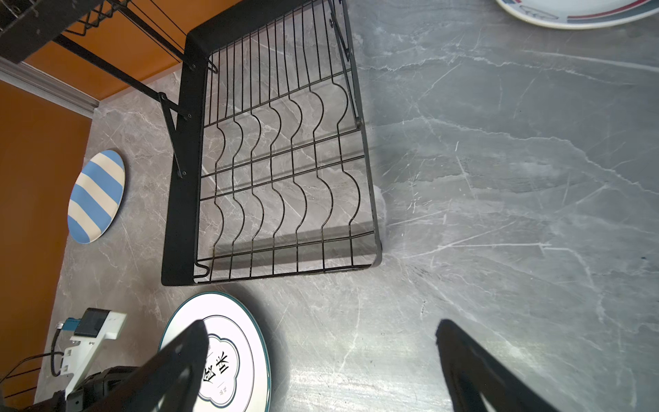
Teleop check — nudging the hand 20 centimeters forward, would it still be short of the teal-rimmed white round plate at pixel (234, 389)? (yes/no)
No
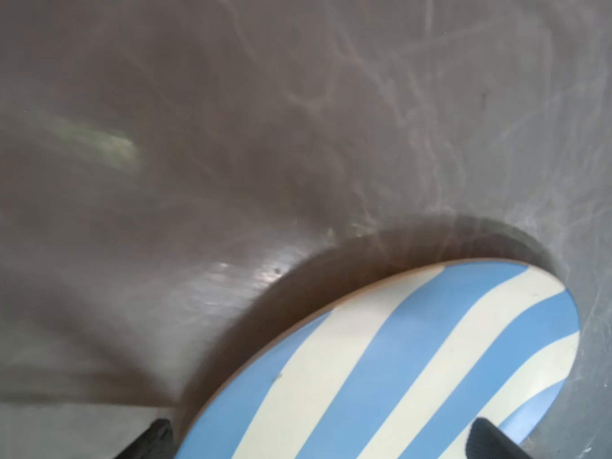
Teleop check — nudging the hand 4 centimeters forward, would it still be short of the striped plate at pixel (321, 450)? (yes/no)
No
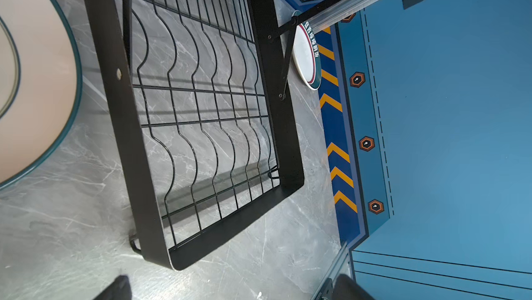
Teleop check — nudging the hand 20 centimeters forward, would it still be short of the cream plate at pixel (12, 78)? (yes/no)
No
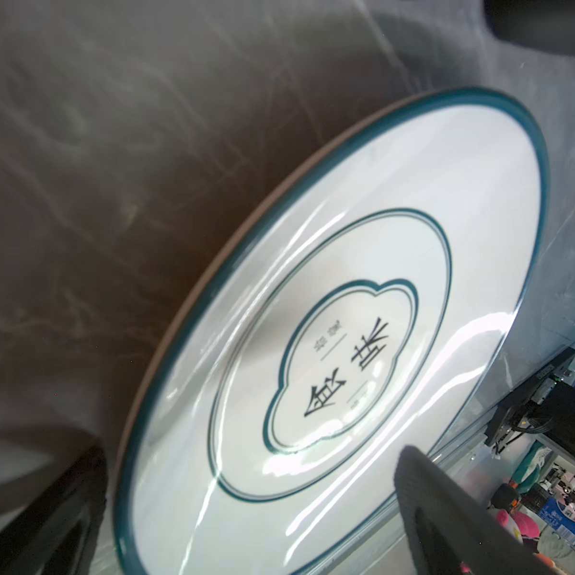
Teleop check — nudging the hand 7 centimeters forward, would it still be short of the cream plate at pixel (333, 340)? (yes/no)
No
